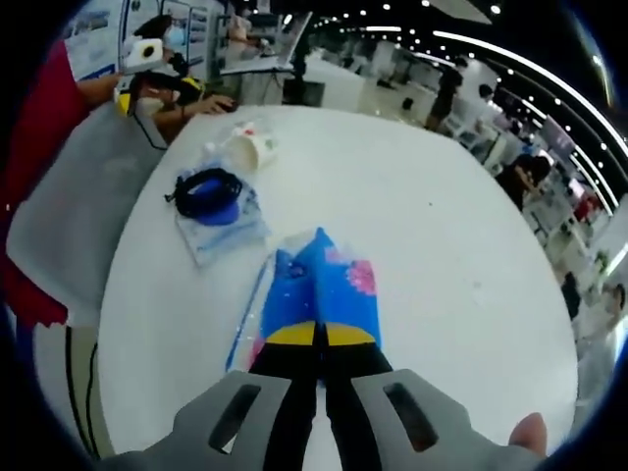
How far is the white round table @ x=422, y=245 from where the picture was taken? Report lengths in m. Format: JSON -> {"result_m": 0.321}
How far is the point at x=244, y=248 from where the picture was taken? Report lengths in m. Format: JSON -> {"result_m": 0.261}
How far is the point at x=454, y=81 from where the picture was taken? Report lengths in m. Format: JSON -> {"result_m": 2.086}
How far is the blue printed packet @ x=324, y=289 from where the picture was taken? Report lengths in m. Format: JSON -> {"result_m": 0.143}
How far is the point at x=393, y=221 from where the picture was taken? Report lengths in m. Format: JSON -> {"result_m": 0.347}
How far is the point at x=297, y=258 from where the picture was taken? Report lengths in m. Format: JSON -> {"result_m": 0.179}
